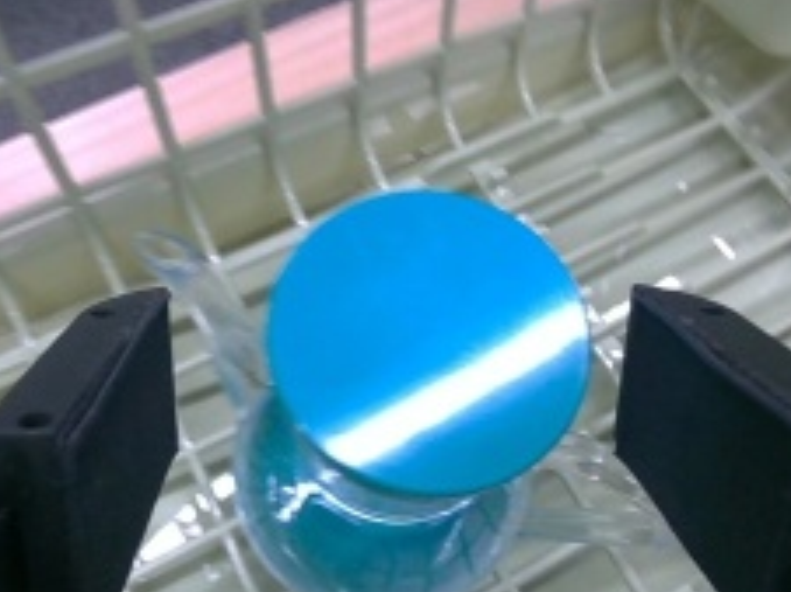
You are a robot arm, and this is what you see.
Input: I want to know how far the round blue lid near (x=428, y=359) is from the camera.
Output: The camera is 98 millimetres from the round blue lid near (x=428, y=359).
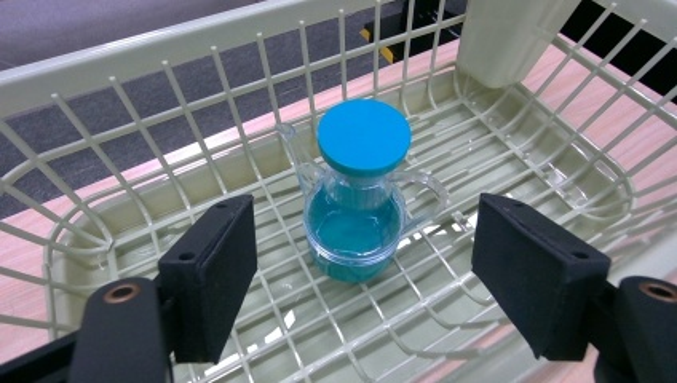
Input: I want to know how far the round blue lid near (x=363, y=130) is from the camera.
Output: The camera is 158 millimetres from the round blue lid near (x=363, y=130).
